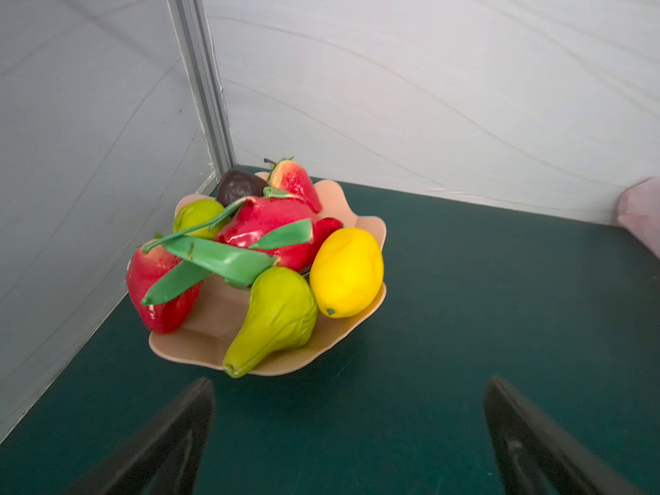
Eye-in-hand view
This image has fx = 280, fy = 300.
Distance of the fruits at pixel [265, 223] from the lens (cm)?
Roughly 25.2 centimeters.
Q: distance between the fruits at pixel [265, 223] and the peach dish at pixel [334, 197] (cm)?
Somewhere around 13.2 centimeters.
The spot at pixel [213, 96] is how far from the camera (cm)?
Estimated at 42.1 centimeters.
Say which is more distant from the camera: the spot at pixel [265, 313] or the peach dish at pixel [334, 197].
It would be the peach dish at pixel [334, 197].
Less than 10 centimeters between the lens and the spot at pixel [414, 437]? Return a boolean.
False
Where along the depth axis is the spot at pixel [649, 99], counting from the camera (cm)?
30.9 centimeters from the camera.
